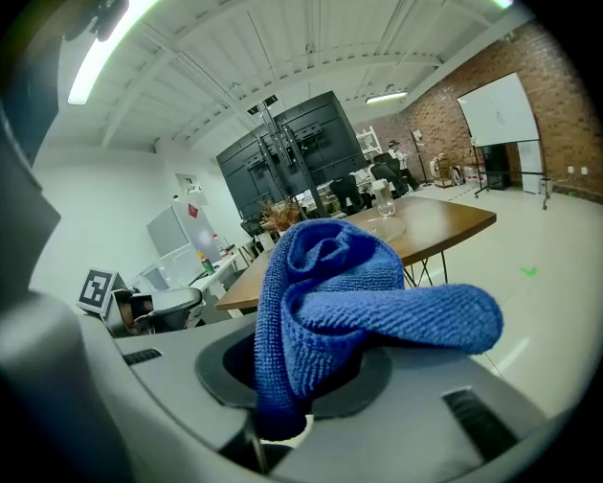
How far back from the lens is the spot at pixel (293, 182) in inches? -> 42.7 in
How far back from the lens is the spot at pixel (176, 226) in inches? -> 48.5 in
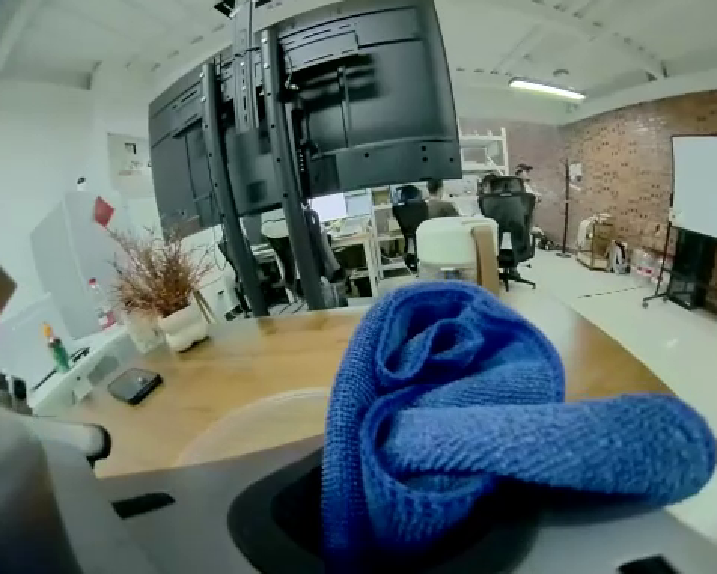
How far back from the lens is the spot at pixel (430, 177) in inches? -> 22.7 in
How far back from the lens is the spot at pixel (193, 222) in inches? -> 31.0 in
